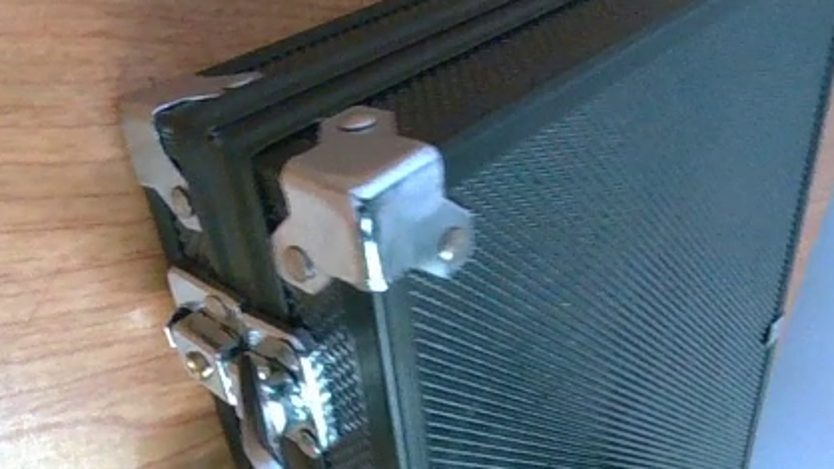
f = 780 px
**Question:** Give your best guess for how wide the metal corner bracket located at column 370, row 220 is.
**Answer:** about 23 millimetres

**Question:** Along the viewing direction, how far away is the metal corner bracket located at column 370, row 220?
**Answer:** about 104 millimetres

